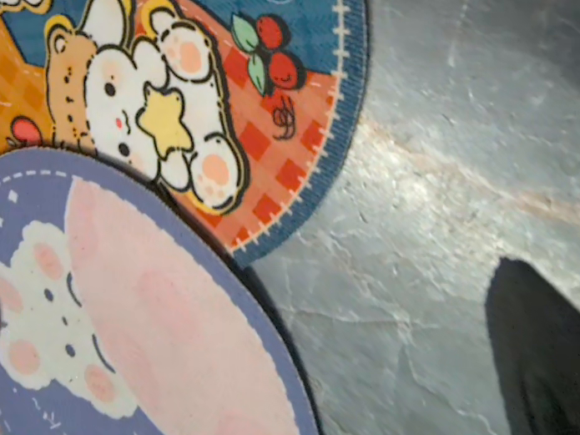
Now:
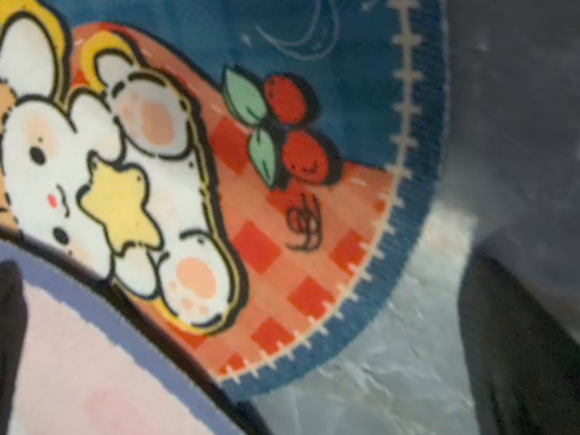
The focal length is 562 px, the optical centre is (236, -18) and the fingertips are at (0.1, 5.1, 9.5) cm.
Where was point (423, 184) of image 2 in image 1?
[354, 82]
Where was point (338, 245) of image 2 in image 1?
[305, 132]
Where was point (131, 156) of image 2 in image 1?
[172, 82]
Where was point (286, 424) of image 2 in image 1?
[280, 289]
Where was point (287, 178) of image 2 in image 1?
[272, 87]
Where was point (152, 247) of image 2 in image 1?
[186, 150]
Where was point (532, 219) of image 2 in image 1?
[427, 109]
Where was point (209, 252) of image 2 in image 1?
[223, 148]
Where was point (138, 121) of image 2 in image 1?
[178, 56]
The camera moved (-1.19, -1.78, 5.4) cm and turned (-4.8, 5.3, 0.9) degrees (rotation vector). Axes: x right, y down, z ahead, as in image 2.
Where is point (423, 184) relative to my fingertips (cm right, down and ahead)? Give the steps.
Match in image 1: (354, 82)
Lens distortion: small
With the camera's turn undone = (354, 82) rotated by (4.8, -5.3, -0.9) degrees = (301, 31)
Disparity in y = 31 - 184 = -153 px
Pixels from centre = 31 - (-18) = 49 px
Depth = (focal length * move down - pixels from centre * move ahead) / disparity = (562 * (-1.78) - 49 * 5.4) / (-153) = (-1000.36 - 264.6) / (-153) = -1264.96 / (-153) = 8.3 cm
Right of the camera ~ 2.7 cm
Down from the camera ~ 2.8 cm
From the fingertips = (right, down, depth) - fingertips = (2.7, 2.8, 8.3) - (0.1, 5.1, 9.5) = (2.6, -2.3, -1.2) cm
Between the fingers? no
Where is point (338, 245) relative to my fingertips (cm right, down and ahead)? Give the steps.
Match in image 1: (305, 132)
Lens distortion: small
With the camera's turn undone = (305, 132) rotated by (4.8, -5.3, -0.9) degrees = (254, 81)
Disparity in y = 81 - 245 = -164 px
Pixels from centre = 81 - (-18) = 99 px
Depth = (focal length * move down - pixels from centre * move ahead) / disparity = (562 * (-1.78) - 99 * 5.4) / (-164) = (-1000.36 - 534.6) / (-164) = -1534.96 / (-164) = 9.4 cm
Right of the camera ~ 1.7 cm
Down from the camera ~ 4.1 cm
From the fingertips = (right, down, depth) - fingertips = (1.7, 4.1, 9.4) - (0.1, 5.1, 9.5) = (1.6, -1.0, -0.1) cm
Between the fingers? yes
